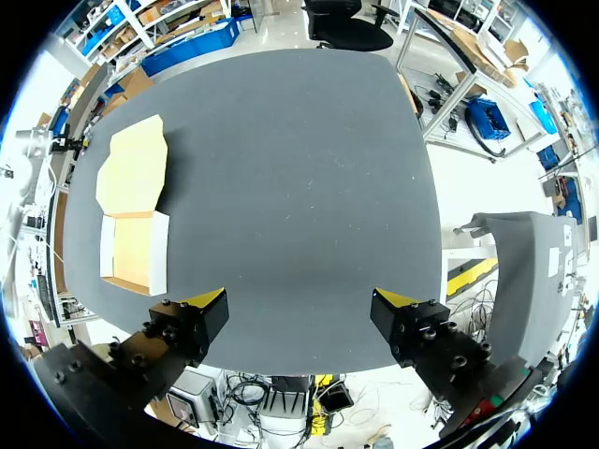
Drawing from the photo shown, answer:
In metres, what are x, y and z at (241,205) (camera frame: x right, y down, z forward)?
(-0.091, -0.030, 0.290)

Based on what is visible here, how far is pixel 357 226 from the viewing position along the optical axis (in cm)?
27.7

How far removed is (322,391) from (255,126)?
49.71 inches

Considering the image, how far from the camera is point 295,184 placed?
290 millimetres

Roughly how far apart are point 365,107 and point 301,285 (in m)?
0.330

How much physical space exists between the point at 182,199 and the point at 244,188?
120 mm

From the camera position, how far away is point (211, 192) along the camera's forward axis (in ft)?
0.972

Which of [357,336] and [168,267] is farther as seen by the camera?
[168,267]

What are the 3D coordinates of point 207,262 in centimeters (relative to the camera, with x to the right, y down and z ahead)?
(-14.8, 5.9, 28.0)

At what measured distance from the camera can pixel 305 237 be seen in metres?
0.278

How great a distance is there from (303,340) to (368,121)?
375 millimetres

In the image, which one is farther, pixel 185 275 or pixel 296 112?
pixel 296 112

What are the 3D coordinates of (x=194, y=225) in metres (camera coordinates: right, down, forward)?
(-0.176, 0.002, 0.290)

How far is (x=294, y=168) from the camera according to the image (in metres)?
0.294

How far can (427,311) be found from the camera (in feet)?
0.220

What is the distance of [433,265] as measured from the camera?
26.2 centimetres

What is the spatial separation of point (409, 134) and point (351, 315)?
1.068 feet

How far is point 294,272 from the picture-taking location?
0.892 ft

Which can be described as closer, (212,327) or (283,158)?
(212,327)

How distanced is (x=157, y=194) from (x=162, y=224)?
5.4cm

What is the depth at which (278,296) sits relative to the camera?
26.8cm
